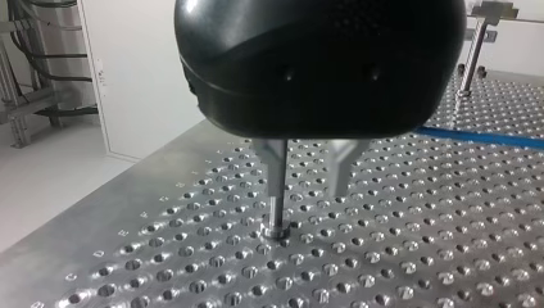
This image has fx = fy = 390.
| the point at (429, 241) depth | 0.25 metres |
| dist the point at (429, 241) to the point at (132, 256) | 0.18 metres |
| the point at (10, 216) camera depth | 1.33 metres |
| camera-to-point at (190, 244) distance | 0.23 metres |
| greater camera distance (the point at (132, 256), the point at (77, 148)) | the point at (77, 148) |
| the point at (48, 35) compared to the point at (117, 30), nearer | the point at (117, 30) |
